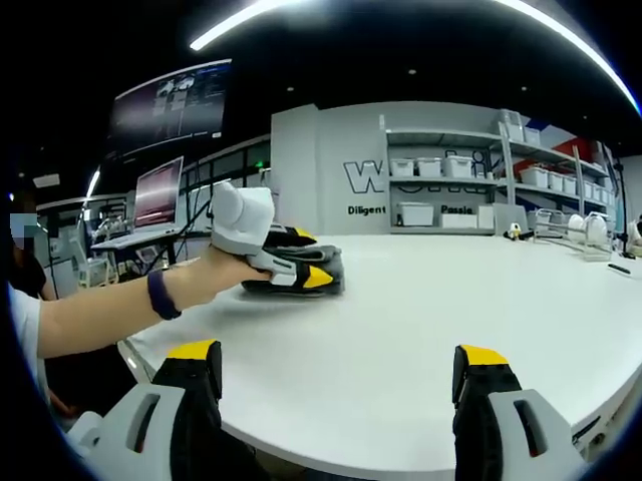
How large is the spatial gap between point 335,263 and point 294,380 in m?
0.214

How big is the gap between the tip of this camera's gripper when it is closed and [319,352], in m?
0.086

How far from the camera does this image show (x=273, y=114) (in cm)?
271.9

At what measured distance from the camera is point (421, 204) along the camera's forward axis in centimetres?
231.6

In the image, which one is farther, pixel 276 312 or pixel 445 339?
pixel 276 312

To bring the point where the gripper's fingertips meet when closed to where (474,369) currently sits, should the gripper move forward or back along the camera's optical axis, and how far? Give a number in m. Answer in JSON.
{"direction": "back", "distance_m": 0.058}

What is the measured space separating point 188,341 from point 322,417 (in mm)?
187

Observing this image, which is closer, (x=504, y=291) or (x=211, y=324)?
(x=211, y=324)

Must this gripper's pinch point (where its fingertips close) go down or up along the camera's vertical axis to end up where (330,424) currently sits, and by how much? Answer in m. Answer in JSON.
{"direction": "down", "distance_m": 0.062}

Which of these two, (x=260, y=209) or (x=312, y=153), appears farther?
(x=312, y=153)

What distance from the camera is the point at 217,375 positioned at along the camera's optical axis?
83mm

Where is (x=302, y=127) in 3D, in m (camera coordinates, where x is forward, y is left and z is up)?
(2.658, 0.448, 1.760)

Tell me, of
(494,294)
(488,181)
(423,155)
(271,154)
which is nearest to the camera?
(494,294)

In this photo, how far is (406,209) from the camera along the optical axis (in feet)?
7.716

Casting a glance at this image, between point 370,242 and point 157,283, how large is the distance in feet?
2.802

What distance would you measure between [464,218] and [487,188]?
0.808 m

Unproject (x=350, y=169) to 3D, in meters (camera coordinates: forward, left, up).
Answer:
(2.835, -0.240, 1.132)

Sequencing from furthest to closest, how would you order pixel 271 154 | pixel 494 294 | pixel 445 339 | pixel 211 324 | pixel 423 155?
1. pixel 271 154
2. pixel 423 155
3. pixel 494 294
4. pixel 211 324
5. pixel 445 339

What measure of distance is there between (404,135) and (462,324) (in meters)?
2.496

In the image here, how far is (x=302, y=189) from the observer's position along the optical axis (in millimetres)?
2821

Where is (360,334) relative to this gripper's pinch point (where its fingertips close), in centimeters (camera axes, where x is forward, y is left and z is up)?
(9.9, -1.9, -4.1)

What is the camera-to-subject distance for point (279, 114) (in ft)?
8.846

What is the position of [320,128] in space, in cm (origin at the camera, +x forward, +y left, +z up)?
(281.1, 19.7, 182.7)

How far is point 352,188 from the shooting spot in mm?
2880

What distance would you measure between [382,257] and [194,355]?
0.588 meters

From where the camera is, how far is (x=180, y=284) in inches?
7.50

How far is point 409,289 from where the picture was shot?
0.352m
